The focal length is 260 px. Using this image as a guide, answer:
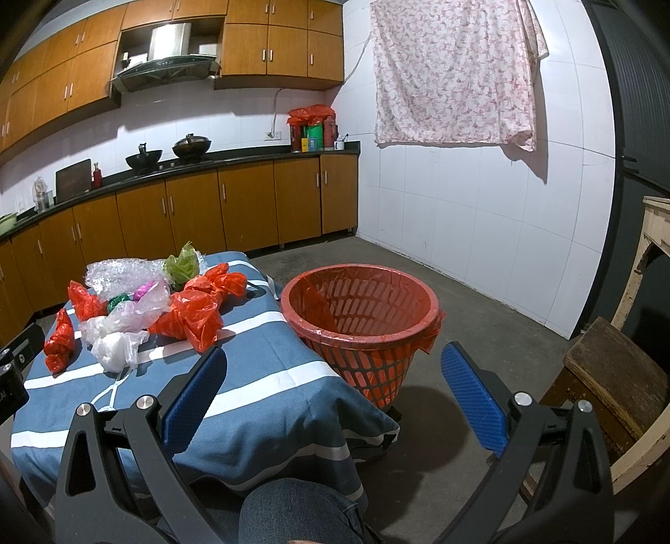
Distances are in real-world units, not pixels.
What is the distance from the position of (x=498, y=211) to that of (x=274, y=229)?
156.7 centimetres

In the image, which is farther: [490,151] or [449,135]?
[449,135]

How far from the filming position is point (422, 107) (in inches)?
53.69

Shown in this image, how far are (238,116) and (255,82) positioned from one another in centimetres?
35.8

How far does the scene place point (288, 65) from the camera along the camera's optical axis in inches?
63.40

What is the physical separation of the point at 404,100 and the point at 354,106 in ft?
2.012

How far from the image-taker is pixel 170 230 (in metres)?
1.510

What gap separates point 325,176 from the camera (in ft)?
6.550

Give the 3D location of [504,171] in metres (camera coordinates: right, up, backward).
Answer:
(0.893, 0.536, -1.072)

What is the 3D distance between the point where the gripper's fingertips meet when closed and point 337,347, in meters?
0.227

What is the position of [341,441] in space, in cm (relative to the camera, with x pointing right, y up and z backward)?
(0.7, -20.9, -27.1)

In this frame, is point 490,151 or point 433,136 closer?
point 490,151

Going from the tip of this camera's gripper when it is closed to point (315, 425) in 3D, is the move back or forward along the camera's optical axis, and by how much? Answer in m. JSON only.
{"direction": "forward", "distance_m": 0.123}

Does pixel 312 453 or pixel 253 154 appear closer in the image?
pixel 312 453

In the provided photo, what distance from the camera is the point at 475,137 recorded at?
113.5 centimetres

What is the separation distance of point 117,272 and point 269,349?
313 millimetres

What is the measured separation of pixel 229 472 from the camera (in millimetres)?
185

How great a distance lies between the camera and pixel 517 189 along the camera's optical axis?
1.042m

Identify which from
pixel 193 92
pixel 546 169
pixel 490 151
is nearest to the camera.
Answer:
pixel 546 169

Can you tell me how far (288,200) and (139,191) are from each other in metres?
1.131

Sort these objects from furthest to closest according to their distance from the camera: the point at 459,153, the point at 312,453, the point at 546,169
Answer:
1. the point at 459,153
2. the point at 546,169
3. the point at 312,453

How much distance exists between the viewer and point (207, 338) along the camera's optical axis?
31.6 cm

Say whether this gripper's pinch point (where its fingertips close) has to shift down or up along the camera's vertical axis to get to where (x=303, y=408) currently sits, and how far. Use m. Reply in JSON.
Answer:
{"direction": "down", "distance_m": 0.109}

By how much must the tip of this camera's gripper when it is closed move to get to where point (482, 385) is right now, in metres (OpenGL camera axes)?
(0.050, -0.003, 0.055)

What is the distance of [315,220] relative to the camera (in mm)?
2111

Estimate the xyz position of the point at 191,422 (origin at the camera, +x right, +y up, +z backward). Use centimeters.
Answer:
(-5.0, -5.2, -6.9)

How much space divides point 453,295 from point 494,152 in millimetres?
855
